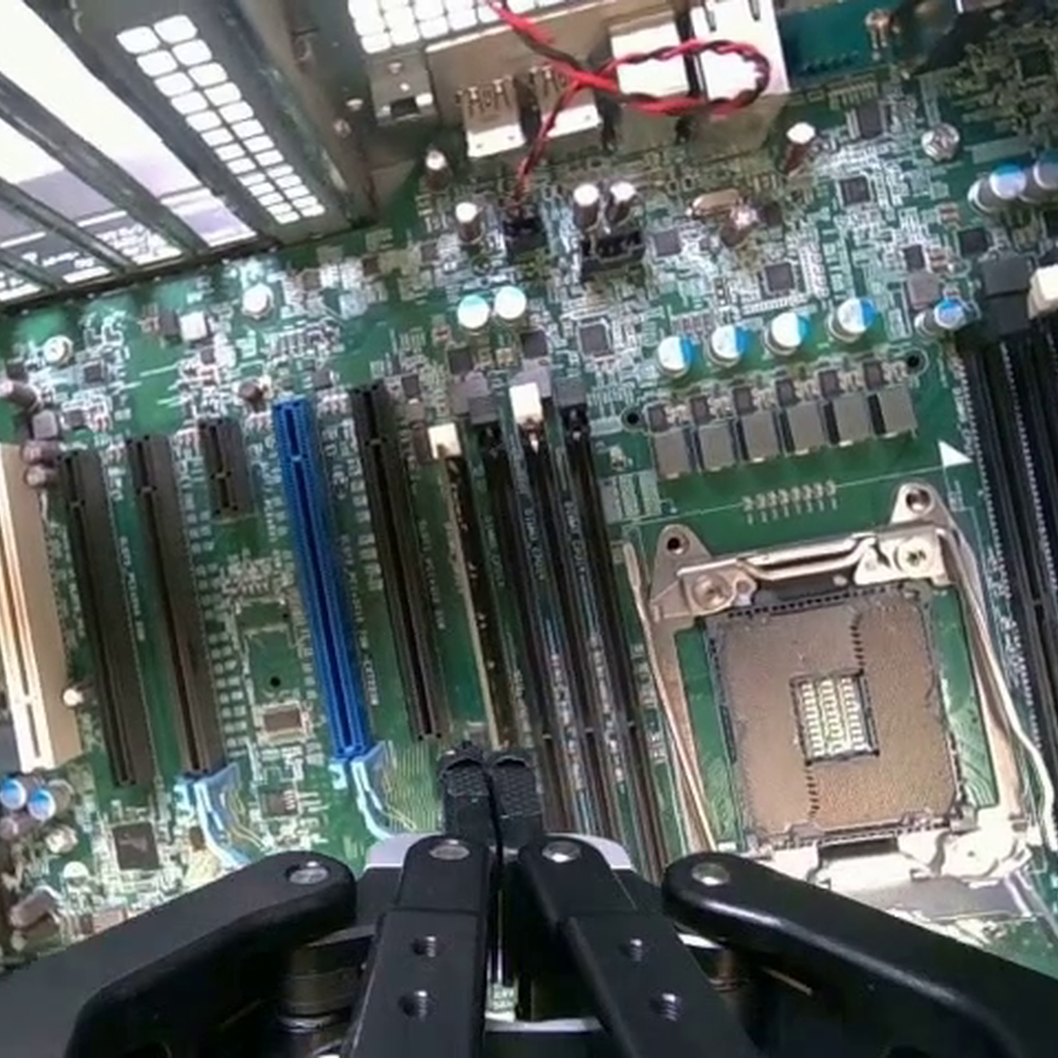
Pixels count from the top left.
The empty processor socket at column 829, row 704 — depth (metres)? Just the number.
0.204
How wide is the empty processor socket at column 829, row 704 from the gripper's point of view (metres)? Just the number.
0.048
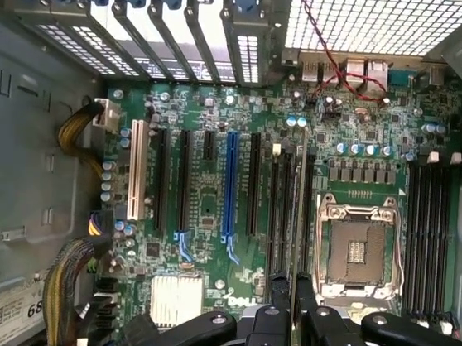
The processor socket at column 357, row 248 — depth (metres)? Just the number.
0.290
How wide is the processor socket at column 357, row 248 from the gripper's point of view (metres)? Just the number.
0.049
